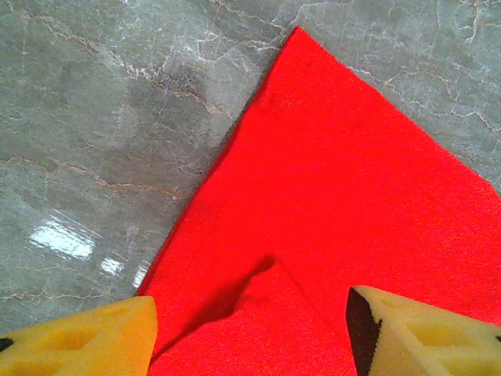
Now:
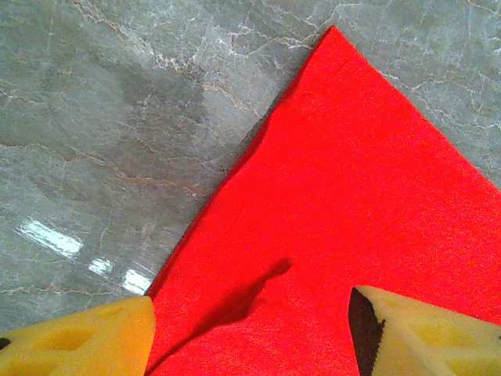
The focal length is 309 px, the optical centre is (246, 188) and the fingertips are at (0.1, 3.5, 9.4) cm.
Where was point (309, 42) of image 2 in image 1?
[276, 43]
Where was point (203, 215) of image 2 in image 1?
[184, 217]
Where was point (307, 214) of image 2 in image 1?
[286, 211]
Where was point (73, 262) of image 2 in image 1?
[62, 267]
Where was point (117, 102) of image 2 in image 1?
[92, 113]
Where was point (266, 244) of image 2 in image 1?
[248, 242]
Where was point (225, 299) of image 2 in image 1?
[212, 297]
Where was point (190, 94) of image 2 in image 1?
[163, 101]
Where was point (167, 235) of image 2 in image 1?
[151, 238]
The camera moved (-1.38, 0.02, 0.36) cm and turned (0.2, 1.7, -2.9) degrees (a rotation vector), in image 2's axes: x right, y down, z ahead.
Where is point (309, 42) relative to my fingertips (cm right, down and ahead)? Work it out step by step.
Same point in image 1: (276, 43)
Lens distortion: small
Corrected for the turn = (276, 43) rotated by (-0.2, -1.7, 2.9) degrees = (274, 46)
Parallax in x = 274 − 309 = -35 px
Pixels from centre = 274 − 246 = 28 px
Depth = (focal length × move right − pixels from centre × move ahead) / parallax = (309 × (-1.38) − 28 × 0.36) / (-35) = (-426.42 − 10.08) / (-35) = -436.5 / (-35) = 12.5 cm
Right of the camera = (x − centre x) × depth / focal length = (309 − 246) × 12.5 / 309 = 2.5 cm
Down from the camera = (y − centre y) × depth / focal length = (42 − 188) × 12.5 / 309 = -5.9 cm
From the fingertips = (right, down, depth) − fingertips = (2.5, -5.9, 12.5) − (0.1, 3.5, 9.4) = (2.4, -9.4, 3.1) cm
If I closed now, would that point be between the fingertips? no
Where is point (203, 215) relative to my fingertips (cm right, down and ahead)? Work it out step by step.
Same point in image 1: (184, 217)
Lens distortion: small
Corrected for the turn = (184, 217) rotated by (-0.2, -1.7, 2.9) degrees = (173, 215)
Parallax in x = 173 − 203 = -30 px
Pixels from centre = 173 − 246 = -73 px
Depth = (focal length × move right − pixels from centre × move ahead) / parallax = (309 × (-1.38) − (-73) × 0.36) / (-30) = (-426.42 − (-26.28)) / (-30) = -400.14 / (-30) = 13.3 cm
Right of the camera = (x − centre x) × depth / focal length = (203 − 246) × 13.3 / 309 = -1.9 cm
Down from the camera = (y − centre y) × depth / focal length = (215 − 188) × 13.3 / 309 = 1.2 cm
From the fingertips = (right, down, depth) − fingertips = (-1.9, 1.2, 13.3) − (0.1, 3.5, 9.4) = (-2.0, -2.3, 3.9) cm
If I closed now, would that point be between the fingertips? no
